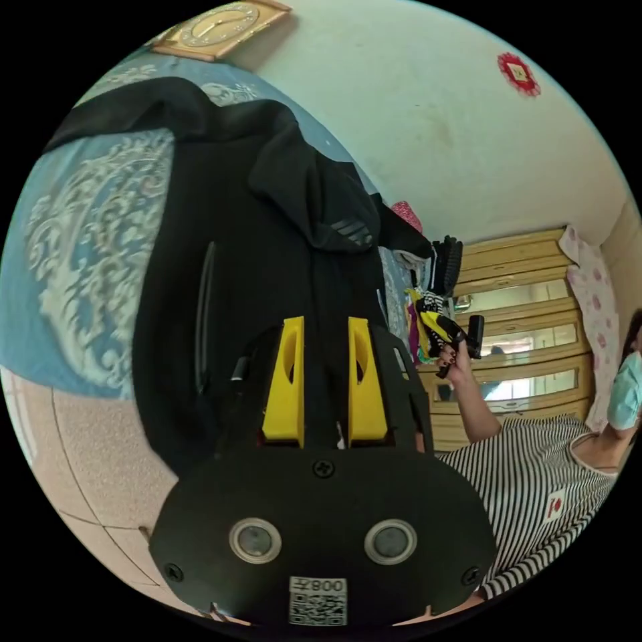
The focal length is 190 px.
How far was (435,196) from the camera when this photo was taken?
39.28 inches

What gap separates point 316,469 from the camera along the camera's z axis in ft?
0.16

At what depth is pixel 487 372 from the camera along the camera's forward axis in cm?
128.4

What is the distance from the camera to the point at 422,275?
127.0 cm

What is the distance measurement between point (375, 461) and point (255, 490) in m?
0.04

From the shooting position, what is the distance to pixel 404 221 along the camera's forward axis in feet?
2.88

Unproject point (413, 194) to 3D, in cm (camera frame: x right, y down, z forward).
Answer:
(62.2, -91.5, 102.1)

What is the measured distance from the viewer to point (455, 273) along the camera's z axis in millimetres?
1178

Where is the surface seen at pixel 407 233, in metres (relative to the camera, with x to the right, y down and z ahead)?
(0.465, -0.522, 0.906)

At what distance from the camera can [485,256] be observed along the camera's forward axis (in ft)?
4.25

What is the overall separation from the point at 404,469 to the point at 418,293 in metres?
1.11

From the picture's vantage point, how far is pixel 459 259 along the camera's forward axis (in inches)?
44.89

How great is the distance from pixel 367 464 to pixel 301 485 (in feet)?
0.07

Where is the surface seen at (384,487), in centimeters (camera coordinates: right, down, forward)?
(1.8, 4.7, 4.2)

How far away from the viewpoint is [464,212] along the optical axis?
3.544ft
